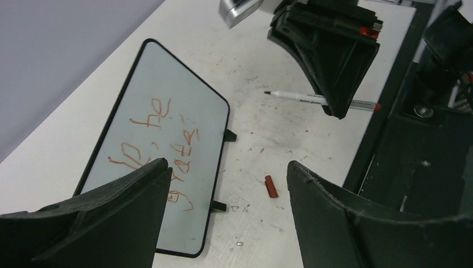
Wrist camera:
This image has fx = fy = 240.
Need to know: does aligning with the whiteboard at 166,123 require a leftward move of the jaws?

Yes.

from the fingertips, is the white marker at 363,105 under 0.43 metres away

Yes.

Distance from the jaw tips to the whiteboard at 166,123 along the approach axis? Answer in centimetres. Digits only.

16.9

